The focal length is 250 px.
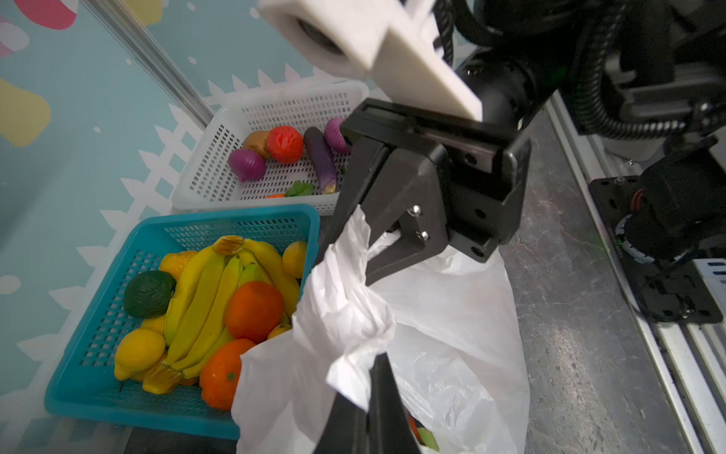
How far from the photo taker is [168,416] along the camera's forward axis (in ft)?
0.93

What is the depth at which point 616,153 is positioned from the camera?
1.365 ft

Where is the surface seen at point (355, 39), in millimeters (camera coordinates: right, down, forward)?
(-3, -46, 70)

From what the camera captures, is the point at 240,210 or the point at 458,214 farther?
the point at 240,210

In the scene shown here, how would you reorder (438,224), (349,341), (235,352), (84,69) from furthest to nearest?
(84,69), (235,352), (438,224), (349,341)

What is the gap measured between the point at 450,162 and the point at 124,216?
1.823 feet

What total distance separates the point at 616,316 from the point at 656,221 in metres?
0.12

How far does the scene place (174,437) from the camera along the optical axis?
1.219ft

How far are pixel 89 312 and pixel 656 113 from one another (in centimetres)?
64.4

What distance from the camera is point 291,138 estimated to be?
1.717 feet

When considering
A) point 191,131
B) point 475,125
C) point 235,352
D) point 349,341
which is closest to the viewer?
point 349,341

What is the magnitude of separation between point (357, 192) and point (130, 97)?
567 millimetres

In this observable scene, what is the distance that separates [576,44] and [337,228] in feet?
0.51

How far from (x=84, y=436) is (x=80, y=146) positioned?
0.40 metres

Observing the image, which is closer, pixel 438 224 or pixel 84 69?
pixel 438 224

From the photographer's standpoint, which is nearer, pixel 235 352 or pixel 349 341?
pixel 349 341

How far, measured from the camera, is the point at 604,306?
0.33 m

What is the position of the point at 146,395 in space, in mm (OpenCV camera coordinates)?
(-300, 223, 344)

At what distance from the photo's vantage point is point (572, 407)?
0.29 m

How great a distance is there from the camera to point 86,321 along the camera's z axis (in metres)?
0.37

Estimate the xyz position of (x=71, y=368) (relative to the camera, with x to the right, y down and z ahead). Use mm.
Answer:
(-407, 192, 349)

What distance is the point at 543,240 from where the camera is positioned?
0.38m

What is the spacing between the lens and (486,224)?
12.6 cm
